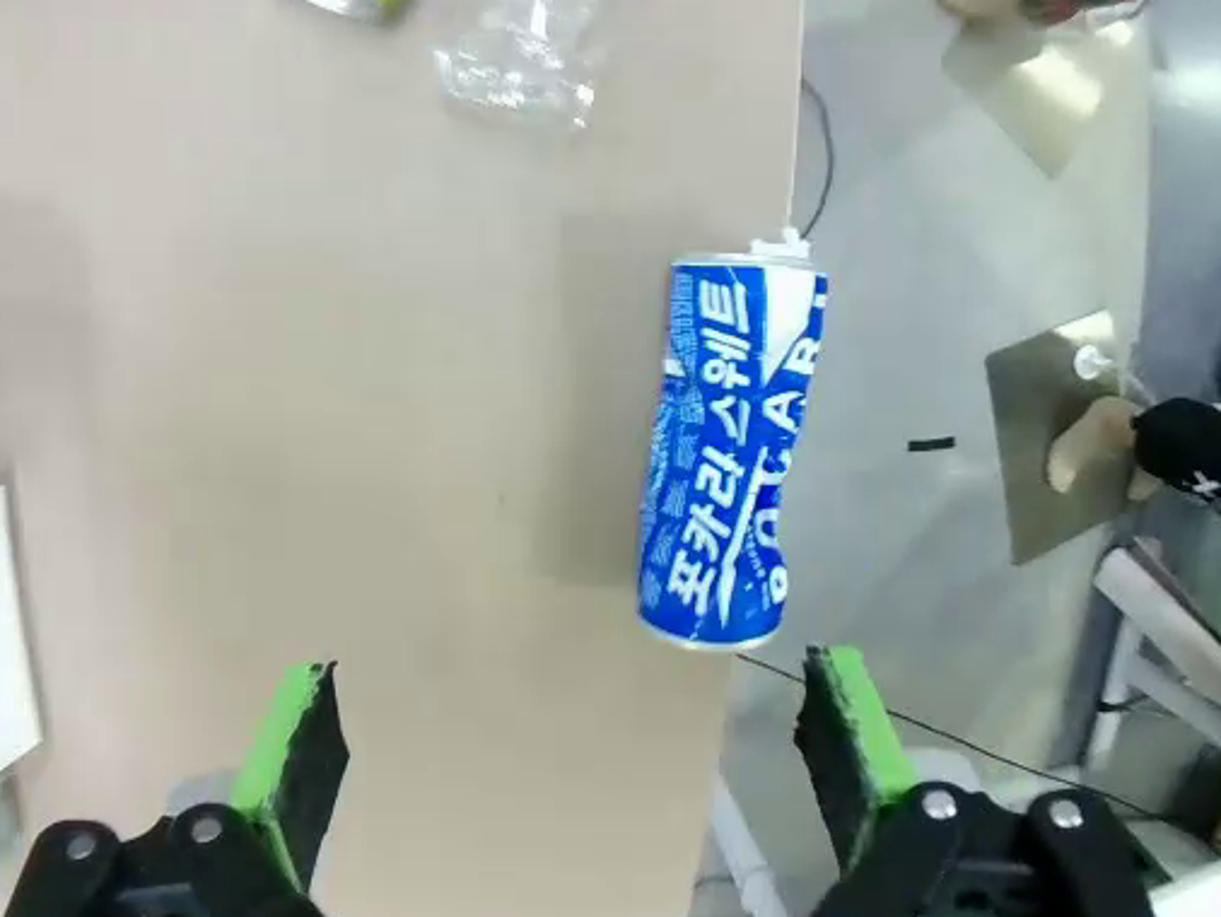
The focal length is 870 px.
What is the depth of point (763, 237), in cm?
30.4
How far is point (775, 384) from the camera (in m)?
0.262
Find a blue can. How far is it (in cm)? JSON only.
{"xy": [737, 452], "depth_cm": 26.9}
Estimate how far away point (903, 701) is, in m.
1.400
